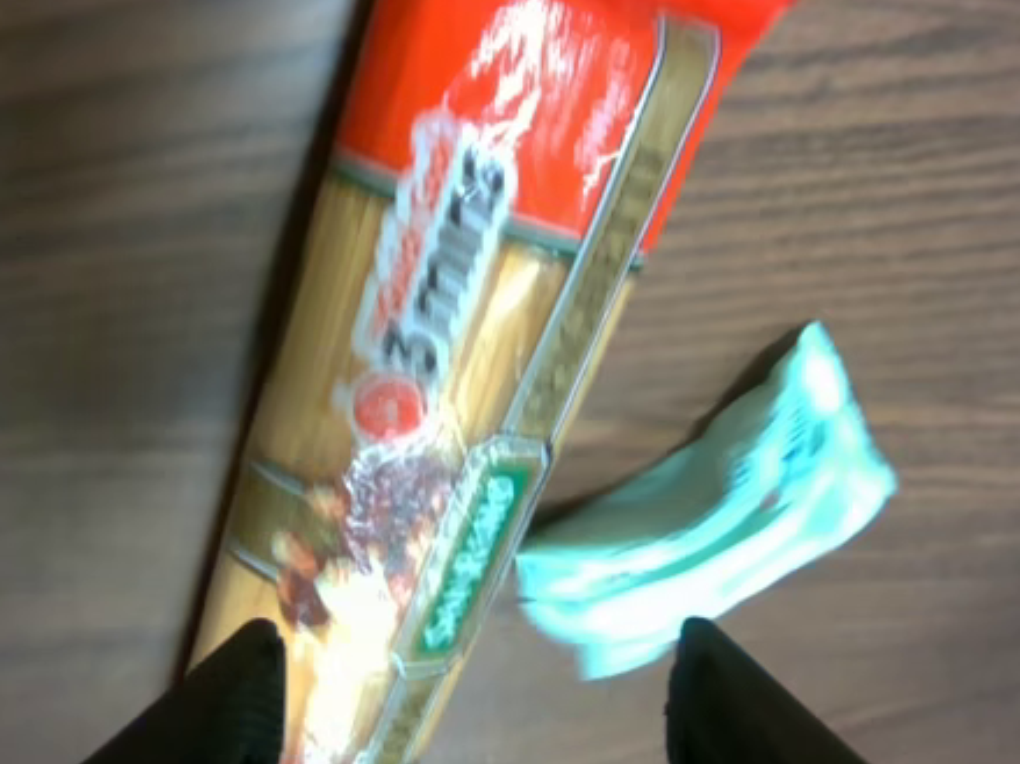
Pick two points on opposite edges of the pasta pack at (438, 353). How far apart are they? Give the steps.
Real size ≈ 7.6 cm
Opposite edges: (299, 286), (571, 417)
Size in pixels = √((571 − 299)² + (417 − 286)²) = 302 px
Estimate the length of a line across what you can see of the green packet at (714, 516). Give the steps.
Real size ≈ 12.5 cm
Opposite edges: (554, 637), (859, 409)
Size in pixels = √((859 − 554)² + (637 − 409)²) = 381 px
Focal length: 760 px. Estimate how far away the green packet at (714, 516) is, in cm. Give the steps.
Depth = focal length × real size ÷ size in pixels = 760 × 12.5 ÷ 381 = 24.9 cm
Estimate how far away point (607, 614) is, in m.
0.246
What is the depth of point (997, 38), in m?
0.215
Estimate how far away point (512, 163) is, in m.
0.155
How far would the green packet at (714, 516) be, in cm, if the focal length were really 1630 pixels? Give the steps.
Depth = focal length × real size ÷ size in pixels = 1630 × 12.5 ÷ 381 = 53.5 cm
